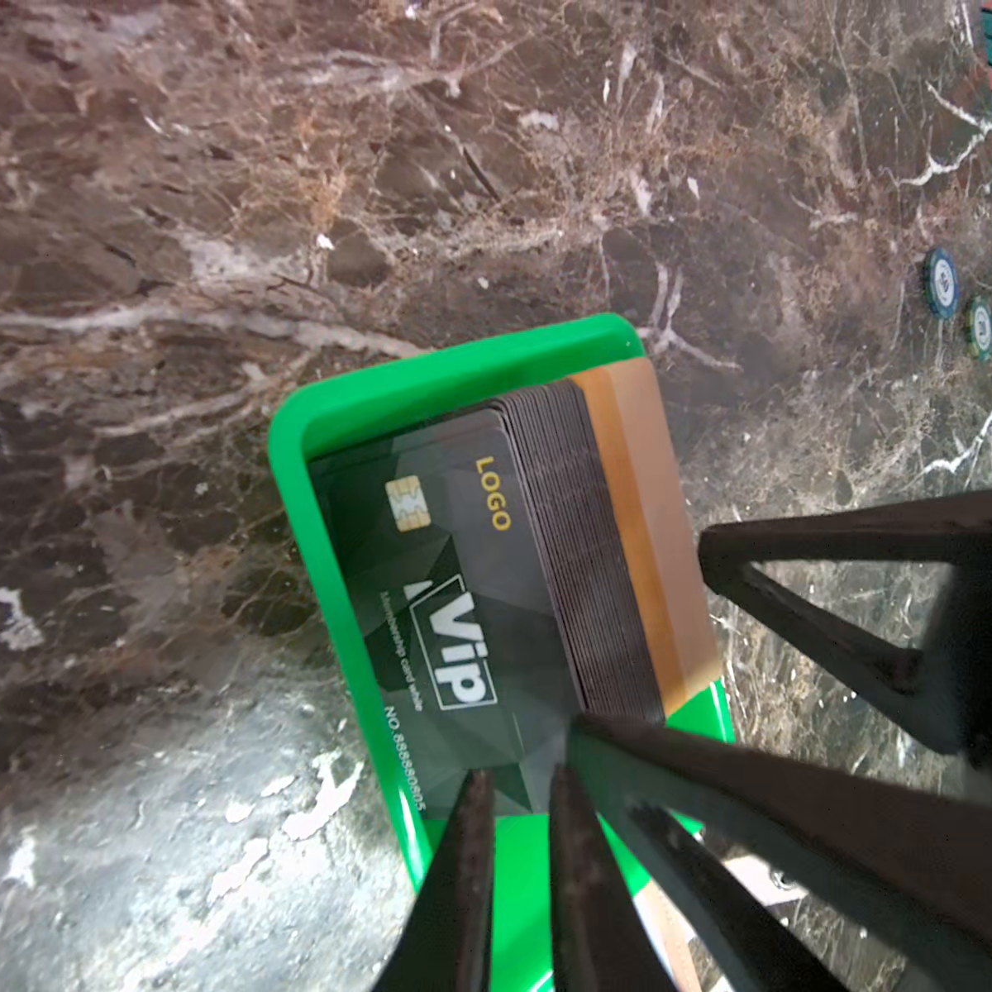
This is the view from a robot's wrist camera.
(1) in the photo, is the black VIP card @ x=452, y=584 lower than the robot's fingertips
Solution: no
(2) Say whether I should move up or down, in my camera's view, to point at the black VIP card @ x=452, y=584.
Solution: up
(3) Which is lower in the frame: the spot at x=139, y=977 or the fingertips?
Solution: the spot at x=139, y=977
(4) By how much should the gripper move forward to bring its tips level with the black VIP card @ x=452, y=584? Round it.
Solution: 0.04 meters
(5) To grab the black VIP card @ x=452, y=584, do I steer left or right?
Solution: left
